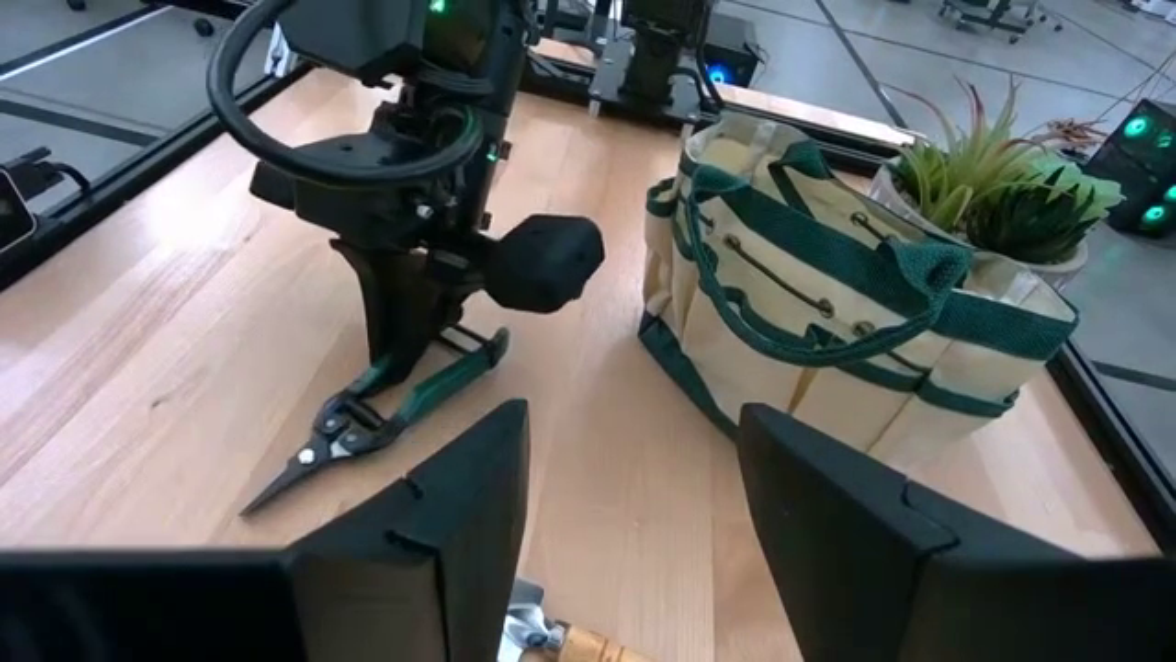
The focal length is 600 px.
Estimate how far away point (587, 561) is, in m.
0.290
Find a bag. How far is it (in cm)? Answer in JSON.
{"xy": [827, 315], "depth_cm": 27.2}
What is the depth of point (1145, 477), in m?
0.392
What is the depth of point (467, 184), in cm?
28.6
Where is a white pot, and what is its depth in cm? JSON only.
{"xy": [1068, 267], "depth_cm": 33.8}
